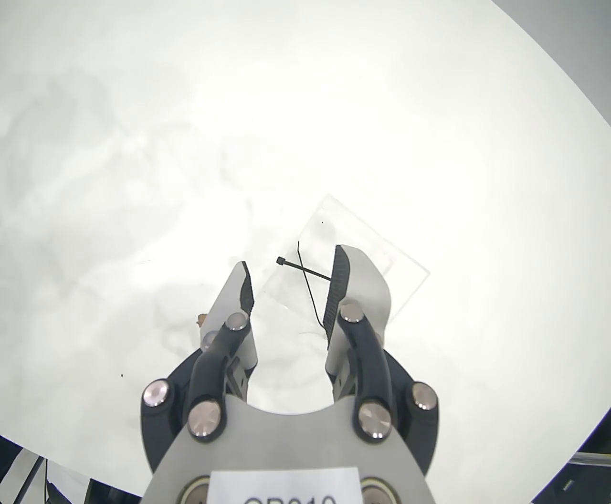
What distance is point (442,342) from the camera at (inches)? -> 9 in
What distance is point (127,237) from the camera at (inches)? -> 7 in
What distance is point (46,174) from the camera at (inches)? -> 7 in
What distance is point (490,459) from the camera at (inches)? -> 10 in
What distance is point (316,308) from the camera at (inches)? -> 8 in
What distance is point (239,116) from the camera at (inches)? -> 7 in
